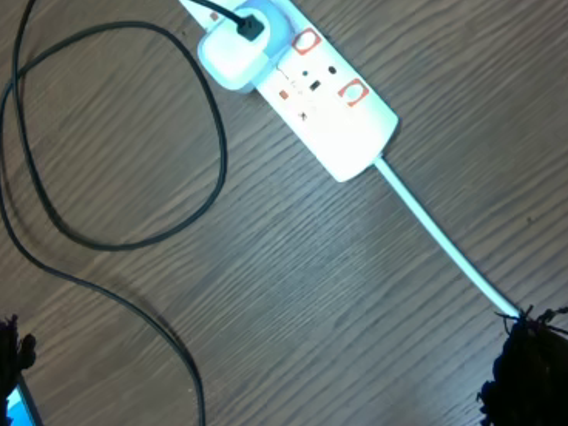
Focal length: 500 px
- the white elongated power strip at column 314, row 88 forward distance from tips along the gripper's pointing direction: 0.298 metres
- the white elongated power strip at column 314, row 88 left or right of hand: right
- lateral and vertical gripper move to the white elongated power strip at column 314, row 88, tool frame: right 0.037 metres, then down 0.037 metres
